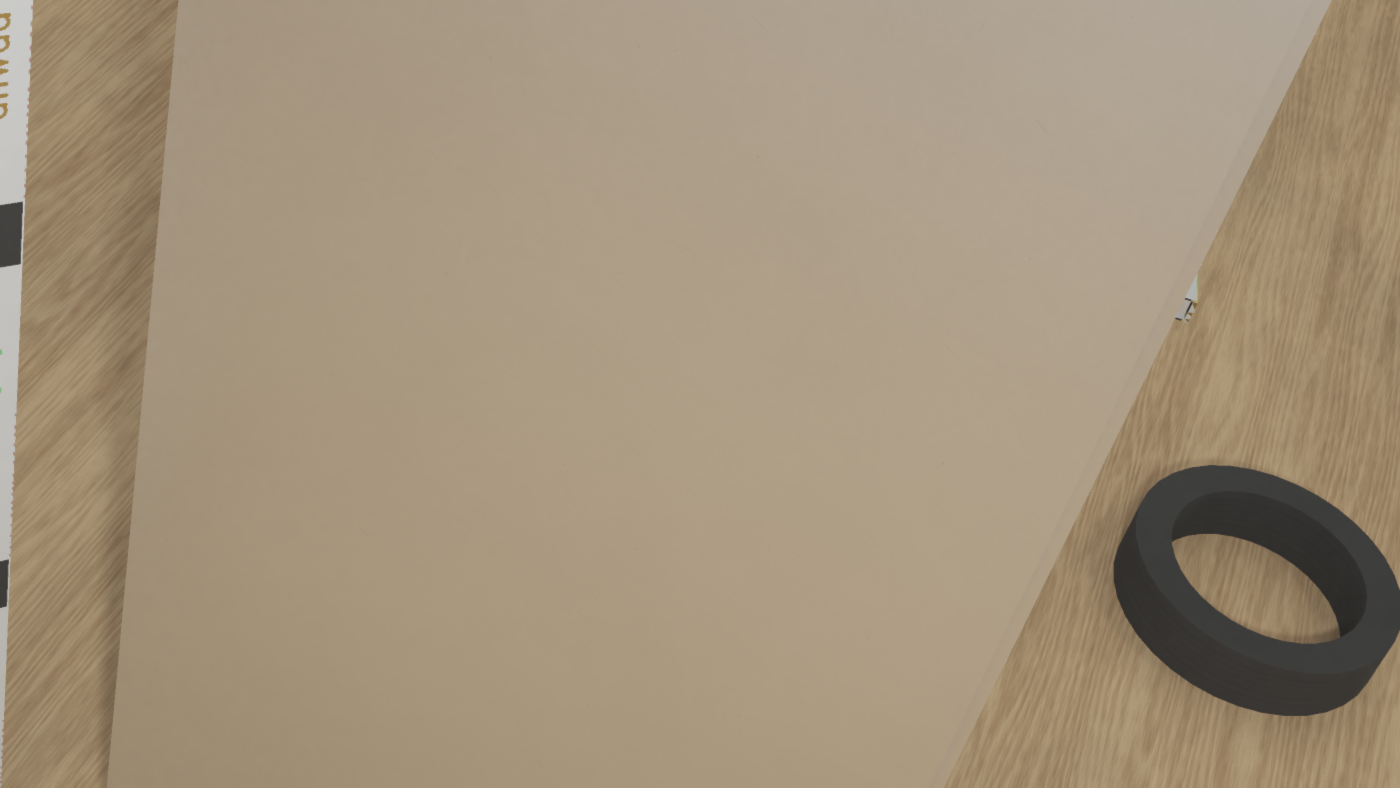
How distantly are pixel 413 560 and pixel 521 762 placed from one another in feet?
0.21

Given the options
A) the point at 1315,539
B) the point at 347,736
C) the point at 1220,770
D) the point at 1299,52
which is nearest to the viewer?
the point at 1299,52

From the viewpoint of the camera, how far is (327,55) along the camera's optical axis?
1.443 ft

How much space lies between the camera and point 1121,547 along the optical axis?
84.3 centimetres

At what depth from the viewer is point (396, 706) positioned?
0.55 meters

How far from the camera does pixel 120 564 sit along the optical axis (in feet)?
2.41

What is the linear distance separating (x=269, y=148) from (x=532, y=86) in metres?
0.06

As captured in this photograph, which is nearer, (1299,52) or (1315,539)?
(1299,52)

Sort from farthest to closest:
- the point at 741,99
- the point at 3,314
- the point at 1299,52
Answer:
the point at 3,314 → the point at 741,99 → the point at 1299,52

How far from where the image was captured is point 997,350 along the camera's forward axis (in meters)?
0.44

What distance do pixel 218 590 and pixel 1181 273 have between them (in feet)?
0.83

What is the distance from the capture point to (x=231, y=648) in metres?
0.56

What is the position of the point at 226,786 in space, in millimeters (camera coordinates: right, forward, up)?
(-125, 593, -104)

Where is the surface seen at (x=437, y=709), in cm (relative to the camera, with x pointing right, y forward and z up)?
(-6.4, 54.9, -7.7)

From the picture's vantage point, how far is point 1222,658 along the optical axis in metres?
0.80

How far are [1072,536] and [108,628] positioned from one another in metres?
0.36

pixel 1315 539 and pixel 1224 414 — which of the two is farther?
pixel 1224 414

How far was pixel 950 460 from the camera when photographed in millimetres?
456

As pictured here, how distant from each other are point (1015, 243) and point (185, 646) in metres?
0.25

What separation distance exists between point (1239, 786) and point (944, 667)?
326 mm

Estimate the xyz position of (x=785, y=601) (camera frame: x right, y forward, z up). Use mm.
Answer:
(19, 493, -46)

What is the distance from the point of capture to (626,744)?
53.7 cm

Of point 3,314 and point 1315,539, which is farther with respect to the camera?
point 1315,539
